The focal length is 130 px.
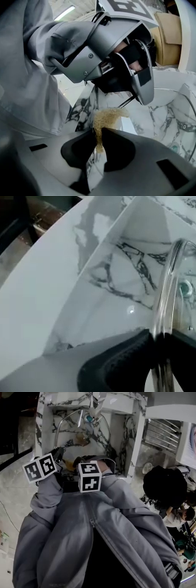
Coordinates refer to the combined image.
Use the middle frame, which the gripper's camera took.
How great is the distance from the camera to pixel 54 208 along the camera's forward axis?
0.694 m

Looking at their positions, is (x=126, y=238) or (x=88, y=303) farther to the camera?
(x=126, y=238)

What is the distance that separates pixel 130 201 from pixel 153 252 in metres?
0.209

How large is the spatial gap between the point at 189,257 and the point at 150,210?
0.142m

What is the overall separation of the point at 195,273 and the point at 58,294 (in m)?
0.334

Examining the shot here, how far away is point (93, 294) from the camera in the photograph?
0.793 feet

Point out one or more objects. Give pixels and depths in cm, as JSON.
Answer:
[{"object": "marble sink", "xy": [116, 264], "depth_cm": 26.7}]

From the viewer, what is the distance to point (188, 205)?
0.186m

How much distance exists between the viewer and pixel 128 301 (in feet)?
0.808

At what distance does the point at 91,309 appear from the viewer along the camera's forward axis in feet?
0.765

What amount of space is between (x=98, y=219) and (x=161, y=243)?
213 millimetres

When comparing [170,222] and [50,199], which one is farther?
[50,199]

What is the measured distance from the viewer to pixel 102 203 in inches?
3.30

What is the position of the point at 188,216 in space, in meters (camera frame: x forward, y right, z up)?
(0.172, 0.163, 0.151)

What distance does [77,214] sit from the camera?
7.8cm

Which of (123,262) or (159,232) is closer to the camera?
(159,232)

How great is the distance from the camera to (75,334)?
21.8 cm

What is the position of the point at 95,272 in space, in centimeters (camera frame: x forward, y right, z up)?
(25.4, -0.6, 4.0)
